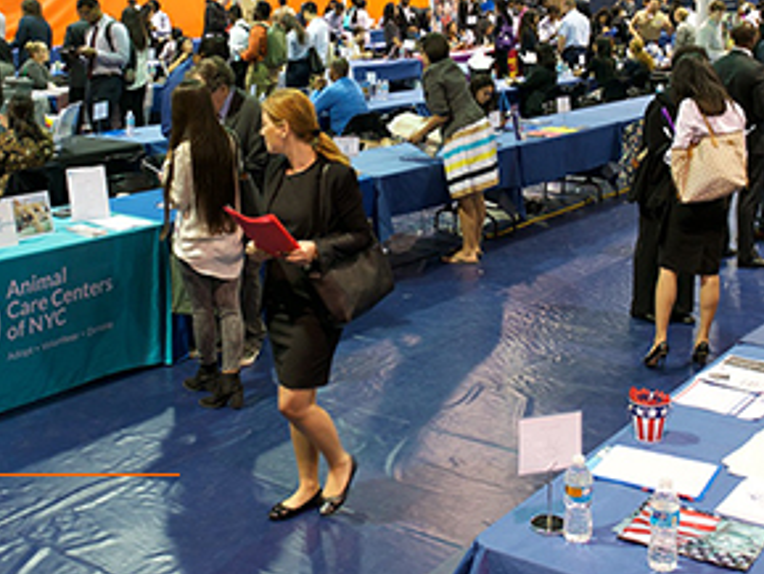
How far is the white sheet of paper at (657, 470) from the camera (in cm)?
288.1
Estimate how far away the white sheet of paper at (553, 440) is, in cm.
261.7
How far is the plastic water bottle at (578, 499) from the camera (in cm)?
253.9
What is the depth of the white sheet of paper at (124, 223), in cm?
532.8
